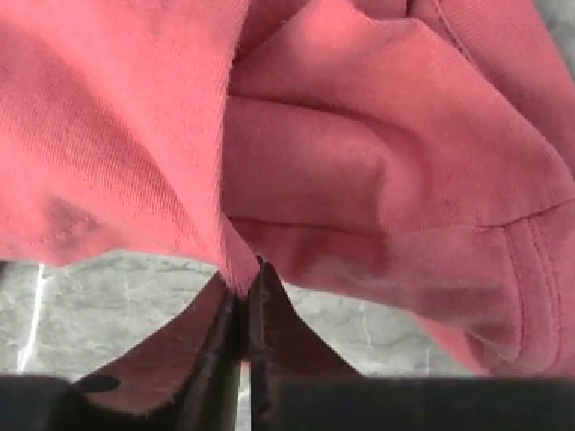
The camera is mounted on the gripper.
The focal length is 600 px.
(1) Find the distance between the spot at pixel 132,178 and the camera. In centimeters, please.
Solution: about 13.6 centimetres
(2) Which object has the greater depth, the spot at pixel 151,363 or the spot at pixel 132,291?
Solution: the spot at pixel 132,291
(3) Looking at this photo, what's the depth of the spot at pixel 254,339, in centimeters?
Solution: about 9.5 centimetres
